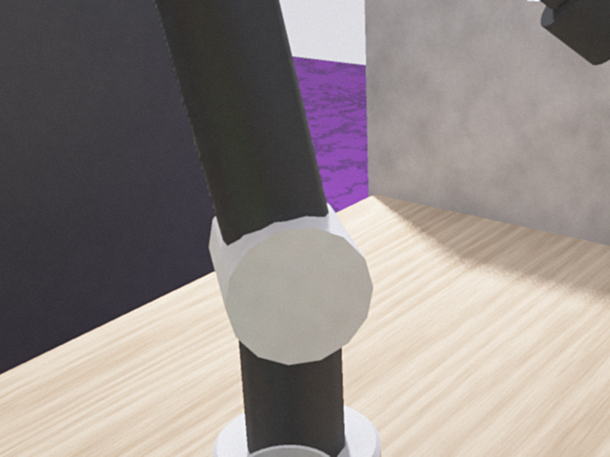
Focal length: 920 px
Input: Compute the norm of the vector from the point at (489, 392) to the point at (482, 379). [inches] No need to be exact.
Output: Around 1in.
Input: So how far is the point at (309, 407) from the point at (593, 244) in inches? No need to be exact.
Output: Around 24in.
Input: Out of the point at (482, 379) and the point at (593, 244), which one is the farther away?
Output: The point at (593, 244).
